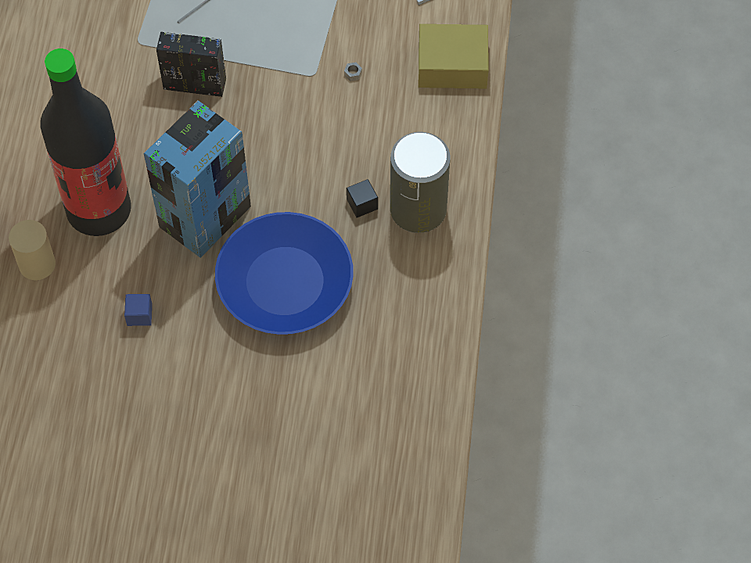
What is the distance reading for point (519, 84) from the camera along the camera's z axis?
3.219 meters

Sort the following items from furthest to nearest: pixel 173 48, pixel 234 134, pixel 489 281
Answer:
pixel 489 281
pixel 173 48
pixel 234 134

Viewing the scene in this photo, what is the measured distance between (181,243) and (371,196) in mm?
224

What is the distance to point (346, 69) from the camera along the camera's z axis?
7.367ft

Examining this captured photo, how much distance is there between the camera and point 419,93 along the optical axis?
2.242 metres

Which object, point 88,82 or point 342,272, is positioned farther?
point 88,82

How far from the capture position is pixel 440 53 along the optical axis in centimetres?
222.0

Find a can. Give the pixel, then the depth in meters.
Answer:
(419, 181), 2.047 meters

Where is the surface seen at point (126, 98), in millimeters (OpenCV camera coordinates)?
(-299, -219, 2239)

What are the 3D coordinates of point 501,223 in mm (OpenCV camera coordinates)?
(210, -97, 3092)

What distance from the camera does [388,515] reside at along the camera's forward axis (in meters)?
1.993

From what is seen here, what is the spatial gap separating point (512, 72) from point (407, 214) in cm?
116.8

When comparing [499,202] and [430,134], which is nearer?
[430,134]

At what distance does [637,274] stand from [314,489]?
3.857 feet

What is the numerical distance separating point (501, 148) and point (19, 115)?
1.129 meters

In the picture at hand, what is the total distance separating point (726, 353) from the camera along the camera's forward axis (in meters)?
2.981

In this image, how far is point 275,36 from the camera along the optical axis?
2.279m

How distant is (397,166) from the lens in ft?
6.734

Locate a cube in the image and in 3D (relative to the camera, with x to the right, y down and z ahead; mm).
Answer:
[138,310], at (-264, 32, 2077)
